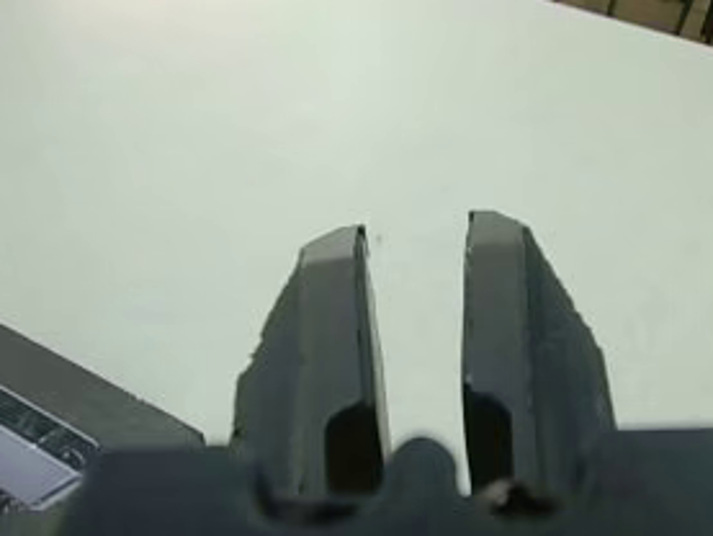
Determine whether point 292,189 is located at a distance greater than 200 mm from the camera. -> Yes
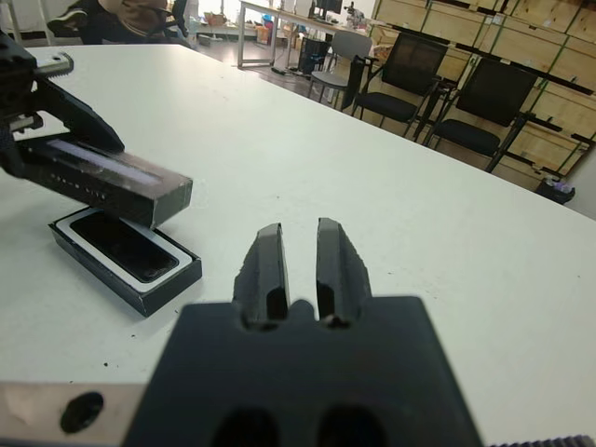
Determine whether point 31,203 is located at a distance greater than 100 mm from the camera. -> Yes
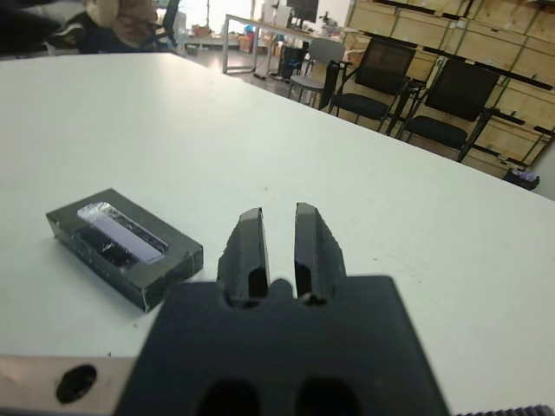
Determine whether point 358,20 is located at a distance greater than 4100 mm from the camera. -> No
